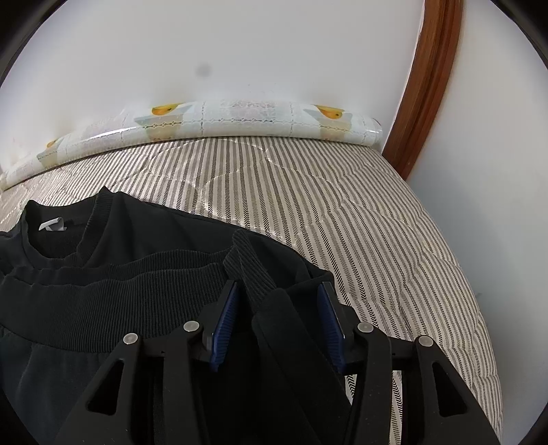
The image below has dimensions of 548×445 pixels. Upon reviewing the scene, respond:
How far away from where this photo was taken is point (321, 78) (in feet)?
0.83

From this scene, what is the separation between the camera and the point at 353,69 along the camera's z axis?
0.24m

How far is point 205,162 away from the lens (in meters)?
0.22

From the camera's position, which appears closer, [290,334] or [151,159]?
[290,334]

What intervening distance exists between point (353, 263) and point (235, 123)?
0.22 metres

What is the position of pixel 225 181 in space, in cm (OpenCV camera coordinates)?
(-5.2, -5.3, 20.6)

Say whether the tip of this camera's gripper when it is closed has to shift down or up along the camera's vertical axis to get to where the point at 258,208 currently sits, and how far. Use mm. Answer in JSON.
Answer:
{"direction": "up", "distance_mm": 59}

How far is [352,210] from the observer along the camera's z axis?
20.6 centimetres

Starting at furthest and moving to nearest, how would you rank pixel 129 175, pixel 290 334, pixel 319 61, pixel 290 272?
pixel 319 61 > pixel 129 175 > pixel 290 272 > pixel 290 334

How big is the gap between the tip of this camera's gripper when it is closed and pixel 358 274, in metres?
0.07

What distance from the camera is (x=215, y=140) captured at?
0.25m

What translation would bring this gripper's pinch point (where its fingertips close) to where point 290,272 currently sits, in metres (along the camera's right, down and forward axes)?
(0.008, -0.011, 0.008)

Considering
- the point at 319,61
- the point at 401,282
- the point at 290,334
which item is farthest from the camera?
the point at 319,61

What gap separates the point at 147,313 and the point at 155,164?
0.600 ft

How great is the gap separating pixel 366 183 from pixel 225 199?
169 millimetres

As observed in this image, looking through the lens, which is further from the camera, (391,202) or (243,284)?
(391,202)

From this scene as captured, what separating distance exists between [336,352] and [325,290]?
3.6 centimetres

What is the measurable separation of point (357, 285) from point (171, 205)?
17.5 cm

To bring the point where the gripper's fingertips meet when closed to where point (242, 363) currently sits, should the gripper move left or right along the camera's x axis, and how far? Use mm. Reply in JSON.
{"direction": "left", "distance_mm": 19}

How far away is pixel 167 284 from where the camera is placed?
0.378 ft

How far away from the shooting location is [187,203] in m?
0.18

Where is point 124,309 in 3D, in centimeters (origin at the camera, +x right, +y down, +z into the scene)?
(-9.4, 4.7, 9.9)

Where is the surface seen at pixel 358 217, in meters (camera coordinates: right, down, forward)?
(0.082, -0.016, 0.200)

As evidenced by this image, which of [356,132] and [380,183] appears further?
[356,132]

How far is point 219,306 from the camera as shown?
0.299 feet

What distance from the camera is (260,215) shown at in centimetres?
18.4

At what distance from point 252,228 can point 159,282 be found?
0.09m
